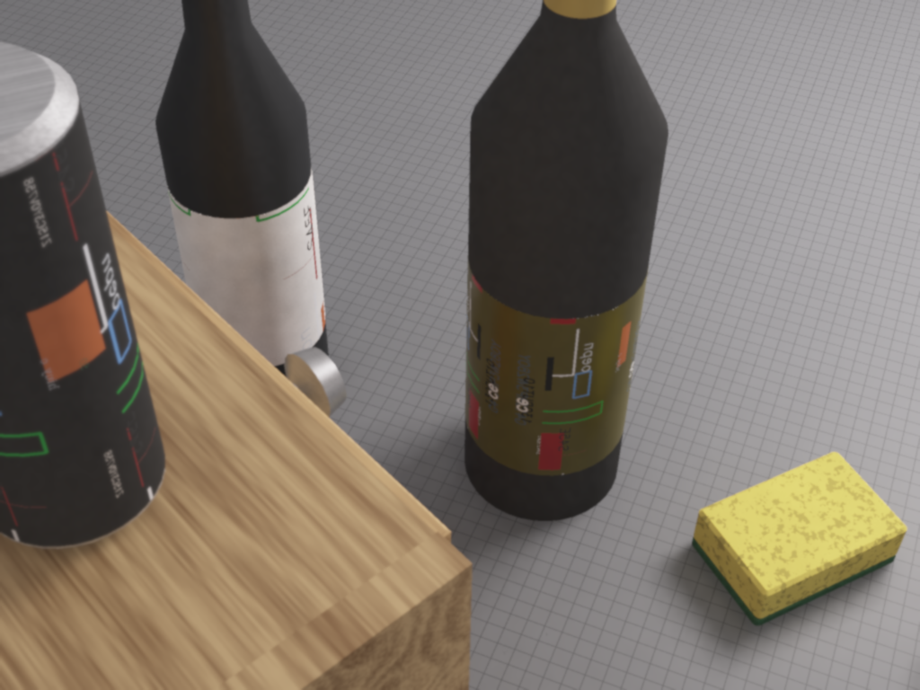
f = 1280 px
### How much distance lies between the sponge seen at (797, 537) and pixel (468, 526), point to point (m)? Tell me briefly.
About 0.174 m, straight-line.

### how far behind the sponge seen at (797, 537), depth-wise, is pixel (895, 41) (m)? Tell me briefly.
I'd say 0.388 m.

### Along the viewing direction, how far away is pixel (155, 108) (m)? Tell me briefly.
The depth is 0.973 m.

